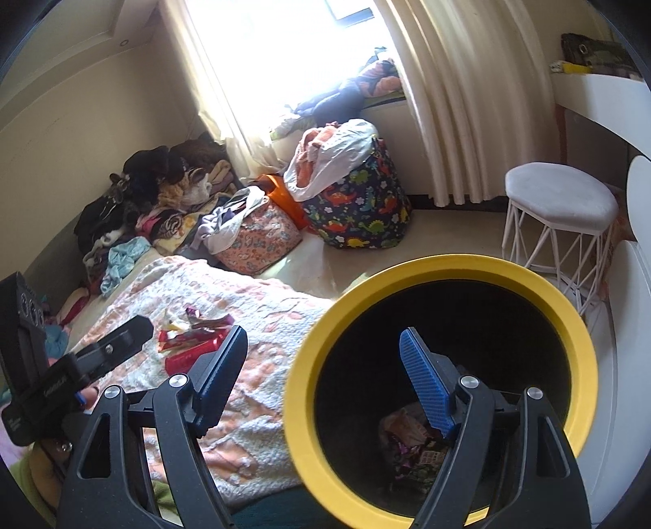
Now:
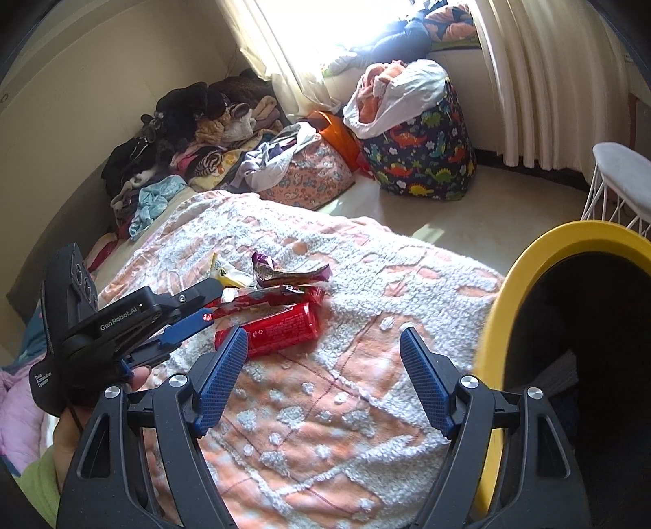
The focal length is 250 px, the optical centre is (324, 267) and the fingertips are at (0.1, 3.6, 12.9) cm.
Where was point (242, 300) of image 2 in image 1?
[180, 338]
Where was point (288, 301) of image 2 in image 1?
[207, 337]
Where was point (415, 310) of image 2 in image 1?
[280, 340]
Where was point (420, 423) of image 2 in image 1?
[277, 408]
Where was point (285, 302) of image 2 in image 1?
[205, 338]
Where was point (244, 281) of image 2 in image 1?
[184, 326]
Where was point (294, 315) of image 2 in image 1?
[208, 345]
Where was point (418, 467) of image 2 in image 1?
[278, 439]
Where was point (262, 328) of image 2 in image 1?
[190, 354]
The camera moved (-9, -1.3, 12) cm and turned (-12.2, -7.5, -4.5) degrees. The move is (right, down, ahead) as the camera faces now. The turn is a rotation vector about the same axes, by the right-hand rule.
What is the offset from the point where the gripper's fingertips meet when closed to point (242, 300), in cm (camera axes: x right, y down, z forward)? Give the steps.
Match in image 1: (180, 338)
Lens distortion: too large to triangulate
Depth: about 21.2 cm
Right of the camera: about -7.3 cm
Down from the camera: about 3.0 cm
From the fingertips = (right, down, depth) - fingertips = (-7.3, 3.0, 21.2) - (0.1, 3.6, 12.9) = (-7.4, -0.6, 8.3) cm
If I closed now, would that point be between the fingertips? no
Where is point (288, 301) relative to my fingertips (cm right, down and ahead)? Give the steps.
Match in image 1: (207, 337)
Lens distortion: too large to triangulate
Depth: about 21.6 cm
Right of the camera = (x - centre x) * depth / focal length = (288 - 324) * 21.6 / 250 = -3.1 cm
Down from the camera = (y - centre y) * depth / focal length = (301 - 267) * 21.6 / 250 = 2.9 cm
From the fingertips = (right, down, depth) - fingertips = (-3.1, 2.9, 21.6) - (0.1, 3.6, 12.9) = (-3.2, -0.7, 8.7) cm
If I closed now, would that point be between the fingertips? no
